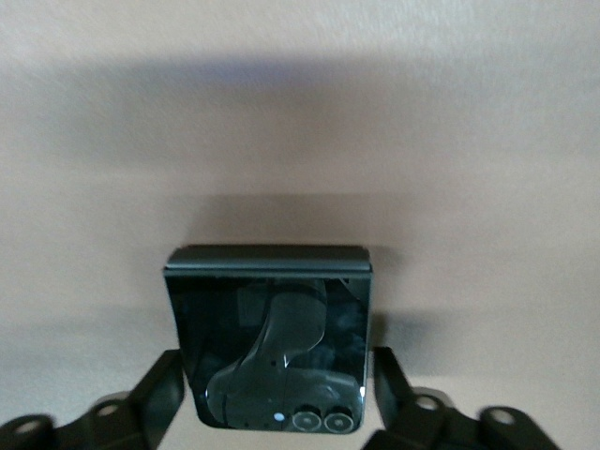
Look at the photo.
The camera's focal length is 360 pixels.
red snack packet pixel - No red snack packet in view
